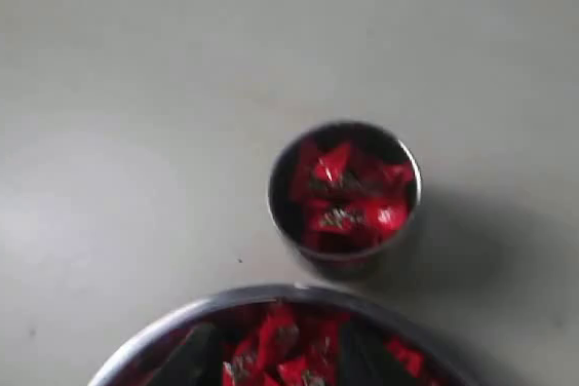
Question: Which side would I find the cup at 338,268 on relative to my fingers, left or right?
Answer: Hmm, right.

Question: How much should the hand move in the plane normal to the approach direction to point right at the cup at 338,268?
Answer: It's 2.7 centimetres to the right and 2.5 centimetres down.

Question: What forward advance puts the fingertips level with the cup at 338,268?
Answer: Approximately 10.3 centimetres.

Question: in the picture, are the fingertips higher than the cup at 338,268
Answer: No.

